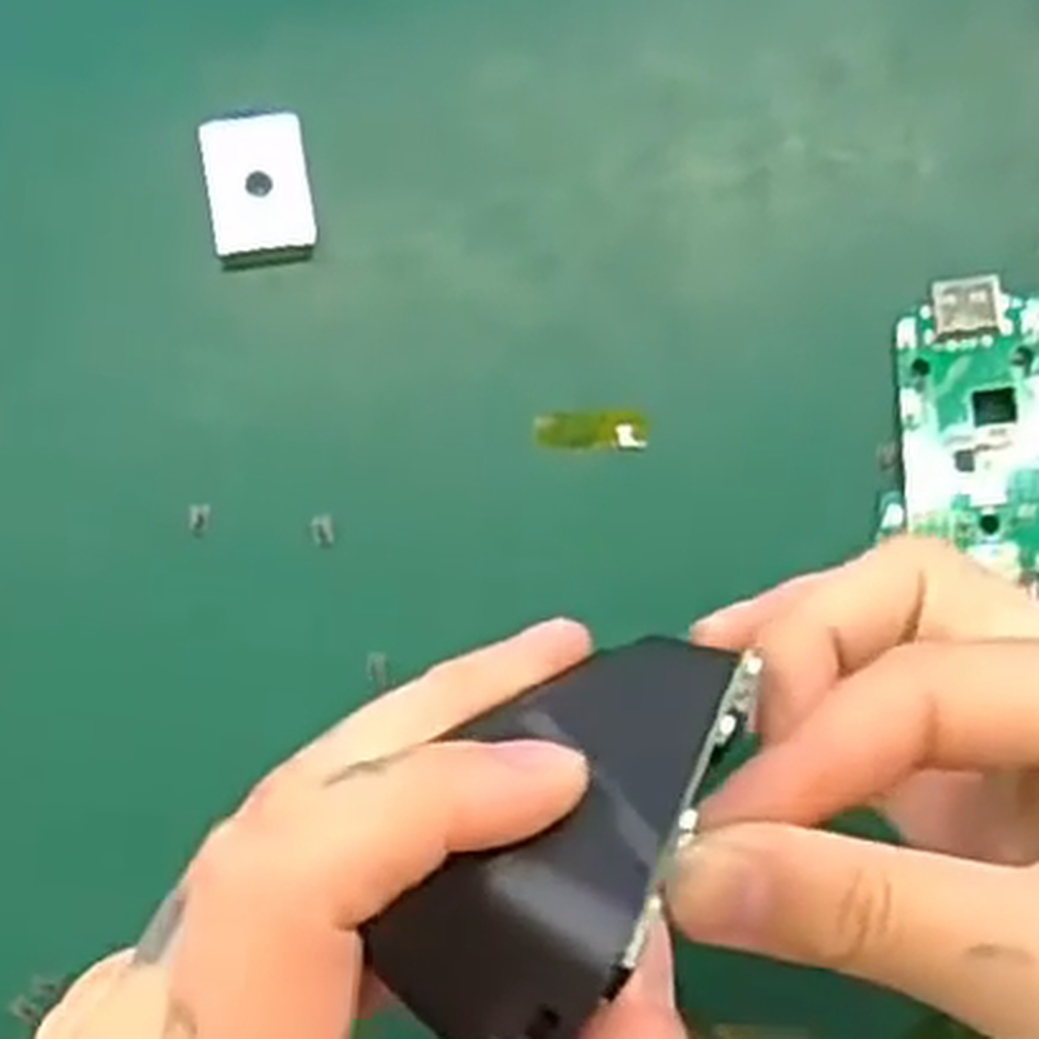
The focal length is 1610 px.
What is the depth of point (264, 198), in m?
0.333
